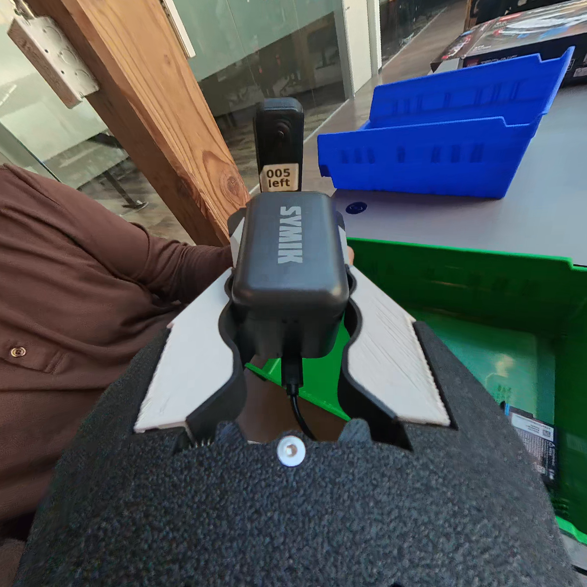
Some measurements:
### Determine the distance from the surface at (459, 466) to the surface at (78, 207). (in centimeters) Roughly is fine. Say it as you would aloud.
forty-eight centimetres

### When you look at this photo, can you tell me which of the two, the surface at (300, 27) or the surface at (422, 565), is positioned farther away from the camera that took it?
the surface at (300, 27)

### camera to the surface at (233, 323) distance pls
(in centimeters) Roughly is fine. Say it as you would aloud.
ten centimetres

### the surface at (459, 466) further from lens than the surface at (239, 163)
nope

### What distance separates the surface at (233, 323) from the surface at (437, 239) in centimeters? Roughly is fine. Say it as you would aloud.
thirty-two centimetres

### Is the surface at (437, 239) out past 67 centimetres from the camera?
nope

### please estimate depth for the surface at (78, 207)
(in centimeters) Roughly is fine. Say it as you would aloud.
thirty-five centimetres

